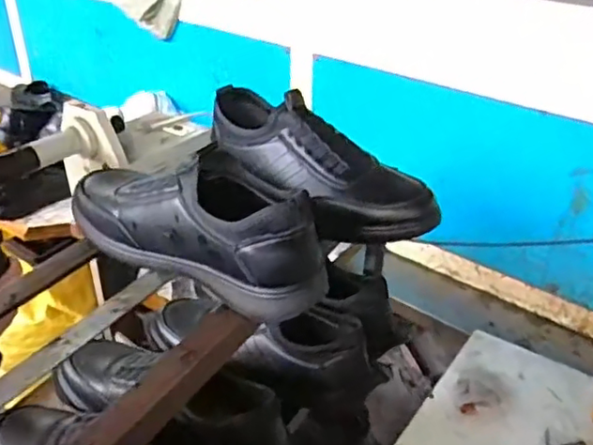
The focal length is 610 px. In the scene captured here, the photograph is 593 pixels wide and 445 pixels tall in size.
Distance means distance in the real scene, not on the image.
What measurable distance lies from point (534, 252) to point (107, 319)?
44.13 inches

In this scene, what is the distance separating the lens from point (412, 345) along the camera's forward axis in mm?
2398

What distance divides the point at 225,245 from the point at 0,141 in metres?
1.383

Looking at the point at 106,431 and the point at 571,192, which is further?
the point at 571,192

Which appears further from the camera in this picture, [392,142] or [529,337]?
[392,142]

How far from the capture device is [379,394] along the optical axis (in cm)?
234.0

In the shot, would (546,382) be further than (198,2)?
No

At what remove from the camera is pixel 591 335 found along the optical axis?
4.226 feet

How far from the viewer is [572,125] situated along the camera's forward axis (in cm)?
117.6

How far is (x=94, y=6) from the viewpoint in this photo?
6.671ft

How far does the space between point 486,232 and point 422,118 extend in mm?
313

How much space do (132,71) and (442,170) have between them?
3.674 feet

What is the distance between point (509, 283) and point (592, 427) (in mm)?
404

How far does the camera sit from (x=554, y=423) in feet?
3.389

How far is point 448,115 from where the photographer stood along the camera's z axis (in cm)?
139.5

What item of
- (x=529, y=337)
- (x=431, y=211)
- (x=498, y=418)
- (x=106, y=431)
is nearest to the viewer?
(x=106, y=431)

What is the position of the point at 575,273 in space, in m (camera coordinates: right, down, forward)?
(0.609, 0.112, 1.320)

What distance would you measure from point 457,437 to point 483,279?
1.665 feet

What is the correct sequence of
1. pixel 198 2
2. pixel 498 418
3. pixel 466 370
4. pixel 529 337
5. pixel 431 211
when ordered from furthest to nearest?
pixel 198 2, pixel 529 337, pixel 466 370, pixel 498 418, pixel 431 211

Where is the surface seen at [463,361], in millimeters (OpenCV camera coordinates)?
(328, 275, 1194)

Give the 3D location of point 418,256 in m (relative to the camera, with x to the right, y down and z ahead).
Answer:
(0.309, 0.086, 1.528)

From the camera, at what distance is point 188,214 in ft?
1.623

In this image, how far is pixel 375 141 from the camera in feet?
5.067
